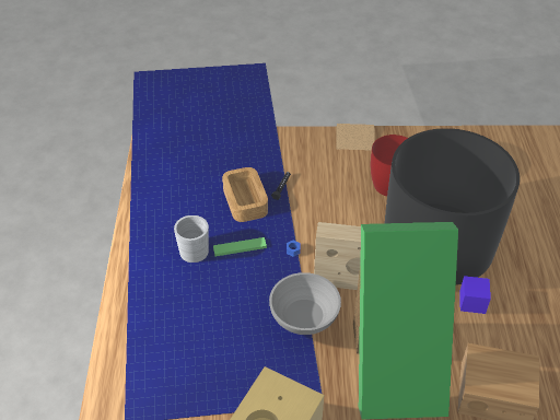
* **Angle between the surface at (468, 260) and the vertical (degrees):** 2
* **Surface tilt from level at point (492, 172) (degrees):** 89
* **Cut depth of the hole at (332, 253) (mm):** 10
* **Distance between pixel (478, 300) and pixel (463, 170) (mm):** 196
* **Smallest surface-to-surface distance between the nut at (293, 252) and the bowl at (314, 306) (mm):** 59
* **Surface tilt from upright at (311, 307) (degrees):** 89
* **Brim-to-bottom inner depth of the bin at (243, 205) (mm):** 18
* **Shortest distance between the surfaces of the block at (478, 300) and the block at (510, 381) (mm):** 82
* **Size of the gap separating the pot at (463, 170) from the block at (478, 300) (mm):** 9
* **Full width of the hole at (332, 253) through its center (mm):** 15
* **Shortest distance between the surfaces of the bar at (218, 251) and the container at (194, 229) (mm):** 7
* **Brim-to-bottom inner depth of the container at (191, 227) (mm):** 47
